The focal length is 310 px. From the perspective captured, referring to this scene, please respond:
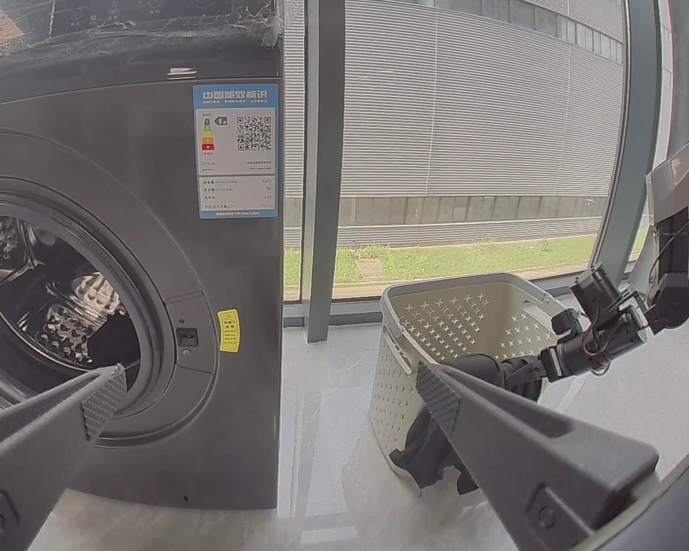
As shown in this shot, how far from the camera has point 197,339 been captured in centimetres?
30.3

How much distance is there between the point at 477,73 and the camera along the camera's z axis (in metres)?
0.866

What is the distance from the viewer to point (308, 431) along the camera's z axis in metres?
0.732

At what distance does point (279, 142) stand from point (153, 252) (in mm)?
149

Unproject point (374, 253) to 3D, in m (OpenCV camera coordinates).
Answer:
(0.103, -0.073, 1.090)

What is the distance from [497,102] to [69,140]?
116.8cm

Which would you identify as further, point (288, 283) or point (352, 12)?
point (288, 283)

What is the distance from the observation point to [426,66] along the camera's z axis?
0.814m

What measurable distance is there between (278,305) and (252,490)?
1.319 feet

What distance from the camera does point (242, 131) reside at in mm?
211

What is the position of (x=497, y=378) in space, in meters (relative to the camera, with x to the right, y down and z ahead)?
(0.236, 0.160, 0.473)

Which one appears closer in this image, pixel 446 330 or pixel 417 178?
pixel 446 330

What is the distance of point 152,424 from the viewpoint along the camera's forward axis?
0.357 meters

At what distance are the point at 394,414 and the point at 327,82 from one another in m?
0.733

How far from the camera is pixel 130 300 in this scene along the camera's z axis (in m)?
0.261

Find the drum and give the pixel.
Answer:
(46,302)

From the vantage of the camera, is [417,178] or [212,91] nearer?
[212,91]

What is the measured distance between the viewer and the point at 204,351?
1.022 ft
